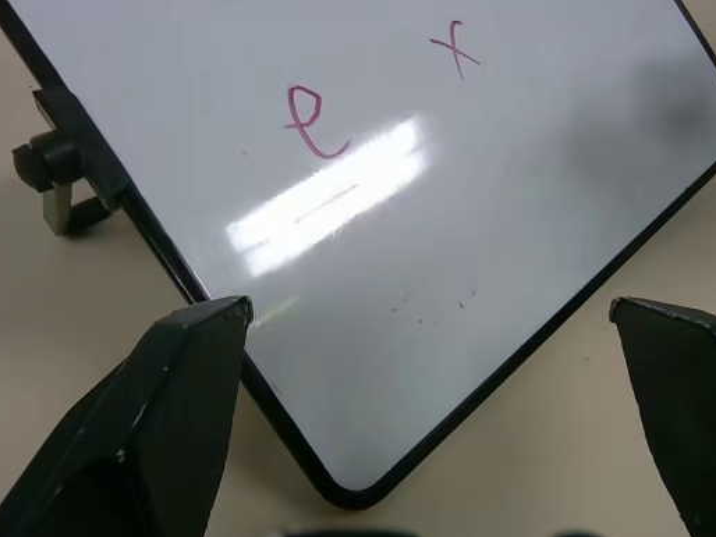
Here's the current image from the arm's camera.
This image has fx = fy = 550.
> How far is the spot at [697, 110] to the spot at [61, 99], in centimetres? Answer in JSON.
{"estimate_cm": 26.1}
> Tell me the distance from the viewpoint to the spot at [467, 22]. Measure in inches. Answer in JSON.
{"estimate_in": 8.1}
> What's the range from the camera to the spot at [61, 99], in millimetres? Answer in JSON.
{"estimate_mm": 142}
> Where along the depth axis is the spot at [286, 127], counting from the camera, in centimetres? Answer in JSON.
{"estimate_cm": 16.6}
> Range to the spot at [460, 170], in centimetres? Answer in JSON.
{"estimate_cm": 18.8}
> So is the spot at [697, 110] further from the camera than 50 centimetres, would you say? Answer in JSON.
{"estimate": false}
